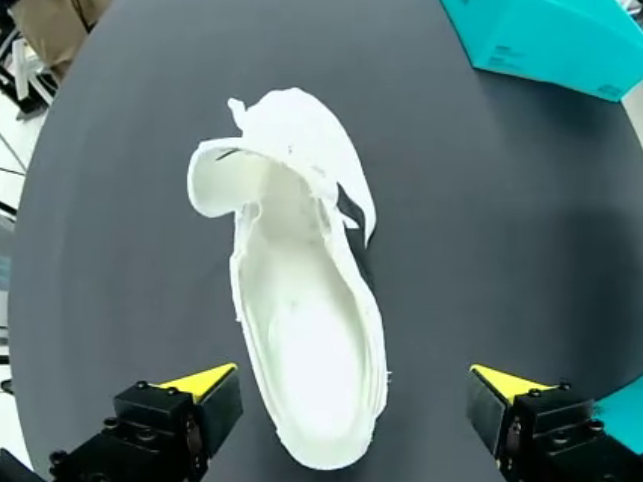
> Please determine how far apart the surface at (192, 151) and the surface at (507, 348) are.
14.4 inches
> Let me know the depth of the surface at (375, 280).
10.4 inches
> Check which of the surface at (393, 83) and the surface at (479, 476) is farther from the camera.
the surface at (393, 83)
